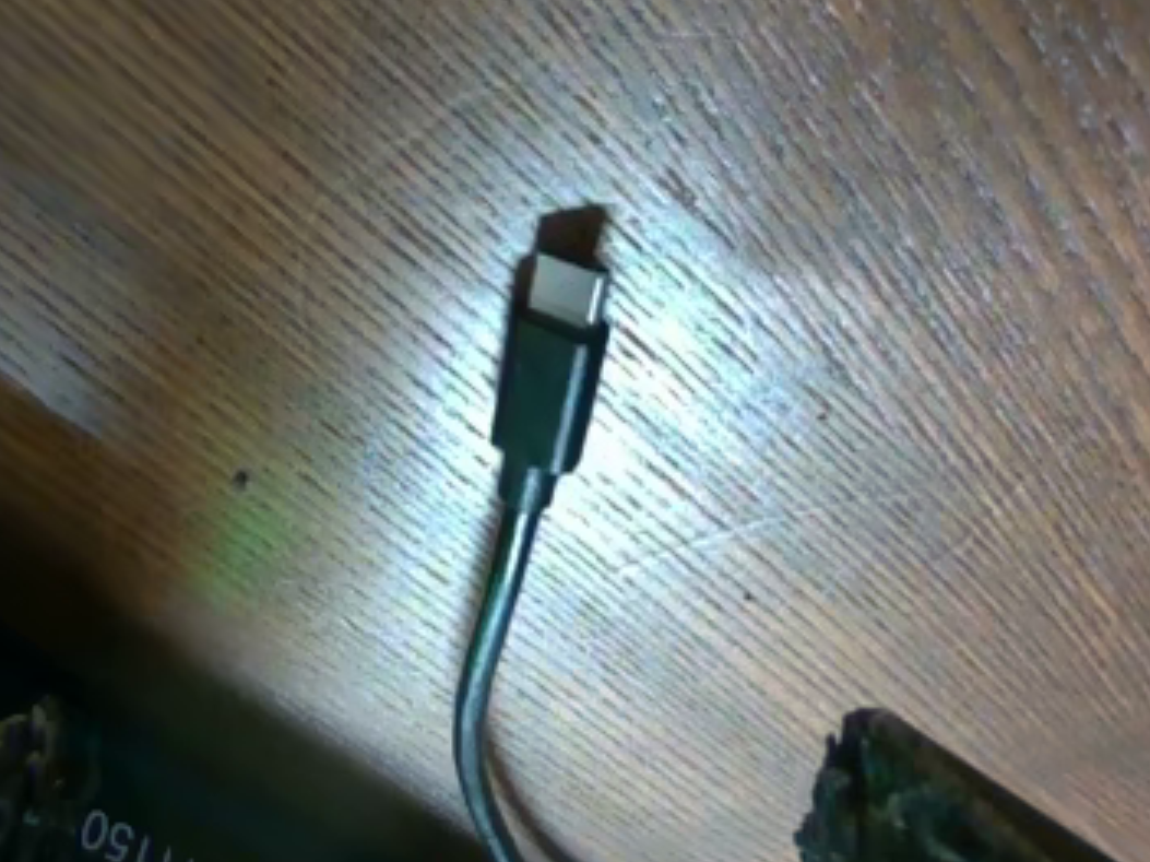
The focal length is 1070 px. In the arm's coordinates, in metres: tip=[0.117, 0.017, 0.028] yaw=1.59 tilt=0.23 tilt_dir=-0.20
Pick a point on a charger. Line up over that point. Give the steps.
Charger: at (555, 368)
Spot straight below the gripper: (478, 434)
Gap right in the image ~ 0.008 m
Gap up in the image ~ 0.015 m
Image right, in the arm's axes = (cos(yaw), sin(yaw)) = (cos(1.59), sin(1.59)) = (-0.019, 1.000)
Image up, in the arm's axes = (-sin(yaw), cos(yaw)) = (-1.000, -0.019)
Move = gap right * image right + gap up * image up = 0.008 * (-0.019, 1.000) + 0.015 * (-1.000, -0.019) = (-0.015, 0.008) m
Target = tip + move = (0.117, 0.017) + (-0.015, 0.008) = (0.102, 0.025) m
Distance to move = sqrt((-0.015)**2 + 0.008**2) = 0.017 m
Lined up to begin with (within 0.02 m)? 0.017 < 0.02, so yes
